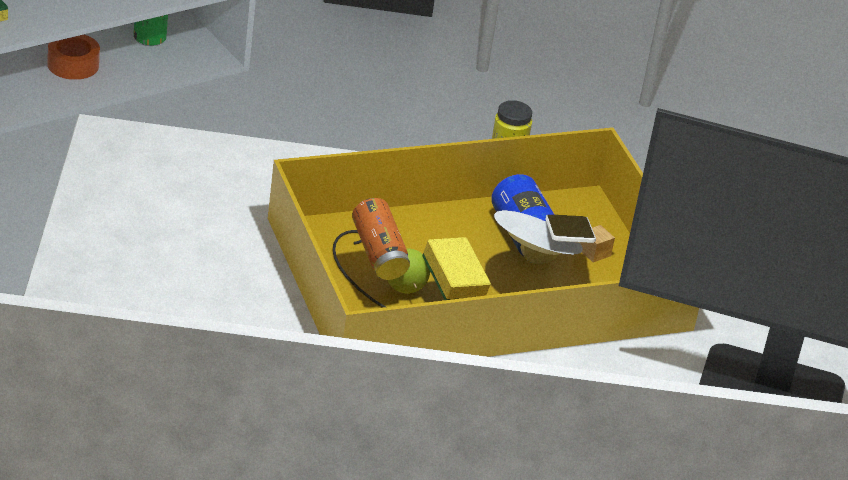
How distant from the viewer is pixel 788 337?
372.5cm

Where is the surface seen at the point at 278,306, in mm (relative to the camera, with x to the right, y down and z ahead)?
(-229, 105, 3814)

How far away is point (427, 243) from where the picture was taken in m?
3.829

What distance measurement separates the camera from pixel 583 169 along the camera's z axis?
4142 mm

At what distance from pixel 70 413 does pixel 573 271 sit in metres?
1.087

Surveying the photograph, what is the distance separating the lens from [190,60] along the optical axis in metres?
5.401

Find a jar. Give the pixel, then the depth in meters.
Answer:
(381, 238), 3.793 meters

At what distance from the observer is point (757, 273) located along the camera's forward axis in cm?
366.2

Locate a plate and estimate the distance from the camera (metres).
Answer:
[534, 233], 3.900 metres

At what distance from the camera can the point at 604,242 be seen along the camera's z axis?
13.080 feet

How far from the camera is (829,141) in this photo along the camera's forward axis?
17.993ft

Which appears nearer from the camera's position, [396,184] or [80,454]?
[80,454]

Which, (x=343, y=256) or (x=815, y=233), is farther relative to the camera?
(x=343, y=256)

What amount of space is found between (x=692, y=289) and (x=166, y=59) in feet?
6.580

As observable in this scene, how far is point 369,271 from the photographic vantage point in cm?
390.8

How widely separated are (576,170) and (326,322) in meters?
0.629

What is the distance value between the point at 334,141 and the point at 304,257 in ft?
4.786

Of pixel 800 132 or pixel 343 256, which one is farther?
pixel 800 132

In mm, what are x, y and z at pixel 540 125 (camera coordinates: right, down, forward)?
(259, -255, 5393)
